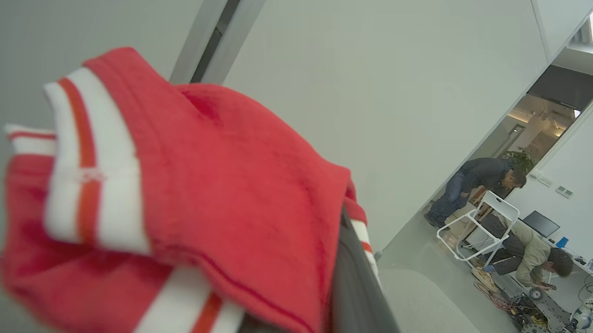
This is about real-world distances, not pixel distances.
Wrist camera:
Prompt: I'd like to know the distance between point (539, 253) and point (436, 263).
Response: Around 107 centimetres.

Prompt: How much distance separates the camera from point (579, 236)?
Response: It's about 242 centimetres away.

Prompt: between point (436, 263) and point (314, 129) which is further from camera
Response: Point (436, 263) is farther.

Prompt: Which has the larger distance to the camera, point (192, 0) or point (587, 245)?
Response: Point (587, 245) lies farther out.

Prompt: Distance of point (579, 236) relative to point (563, 147)?
Response: They're about 100 centimetres apart.

